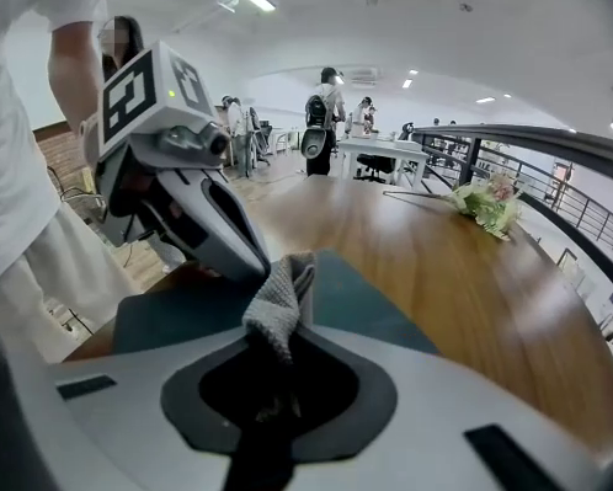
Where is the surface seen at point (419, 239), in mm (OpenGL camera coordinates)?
(166, 8, -260)

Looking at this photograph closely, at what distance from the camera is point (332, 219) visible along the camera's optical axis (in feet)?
0.978

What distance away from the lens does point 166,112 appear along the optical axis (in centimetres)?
7.4

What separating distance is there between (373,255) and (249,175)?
353.9 centimetres

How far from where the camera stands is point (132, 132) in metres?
0.071

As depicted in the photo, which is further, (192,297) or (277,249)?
(277,249)

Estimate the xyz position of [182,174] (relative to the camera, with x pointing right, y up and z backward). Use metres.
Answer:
(-0.085, 0.050, -0.108)

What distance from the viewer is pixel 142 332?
0.097 m

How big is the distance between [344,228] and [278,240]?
0.328 ft

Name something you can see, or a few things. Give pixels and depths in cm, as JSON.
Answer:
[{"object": "notebook", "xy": [364, 289], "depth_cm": 15.2}, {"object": "grey cloth", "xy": [284, 289], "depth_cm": 10.7}]

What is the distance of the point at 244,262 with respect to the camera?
0.415 ft

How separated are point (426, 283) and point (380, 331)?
0.333 feet

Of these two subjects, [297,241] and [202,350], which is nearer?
[202,350]

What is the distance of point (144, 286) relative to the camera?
102.9cm

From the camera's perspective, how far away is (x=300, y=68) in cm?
295.3

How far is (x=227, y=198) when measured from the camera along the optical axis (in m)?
0.155

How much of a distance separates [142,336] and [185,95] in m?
0.171

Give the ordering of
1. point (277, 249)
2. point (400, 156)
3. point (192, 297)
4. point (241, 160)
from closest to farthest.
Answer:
point (192, 297) → point (277, 249) → point (400, 156) → point (241, 160)
